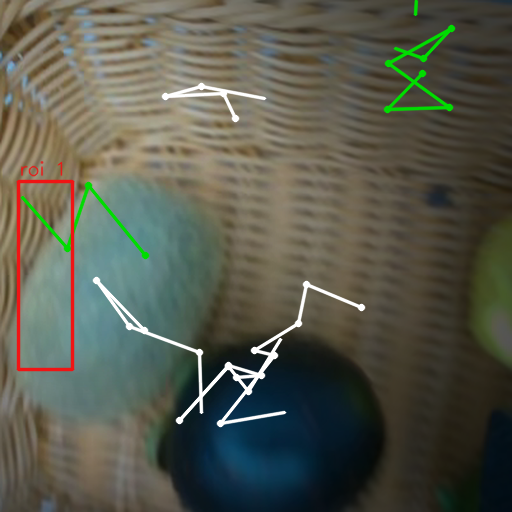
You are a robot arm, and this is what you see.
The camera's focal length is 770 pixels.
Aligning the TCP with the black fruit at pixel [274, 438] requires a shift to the right.
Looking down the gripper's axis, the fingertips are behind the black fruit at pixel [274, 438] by 6.7 cm.
